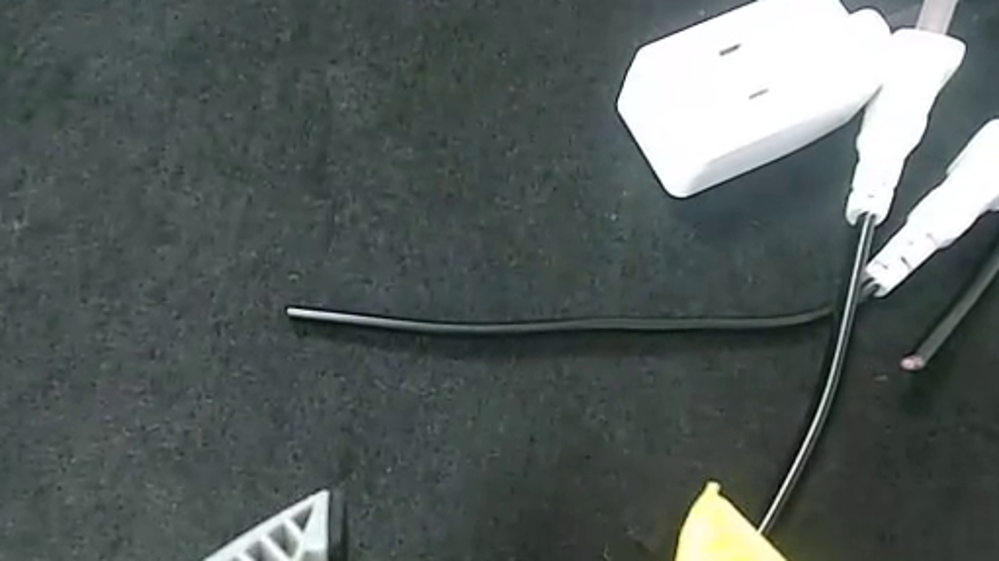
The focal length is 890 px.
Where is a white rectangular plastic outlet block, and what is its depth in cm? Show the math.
Pixel: (738, 90)
Edge pixels: (730, 13), (788, 154)
Size in the image = √((788 - 730)² + (154 - 13)²) = 152 px
Physical size ≈ 3.3 cm
Depth = focal length · physical size / size in the image = 890 · 3.3 / 152 = 19.3 cm
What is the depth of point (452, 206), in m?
0.20
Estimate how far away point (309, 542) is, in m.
0.12
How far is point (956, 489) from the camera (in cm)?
18.2
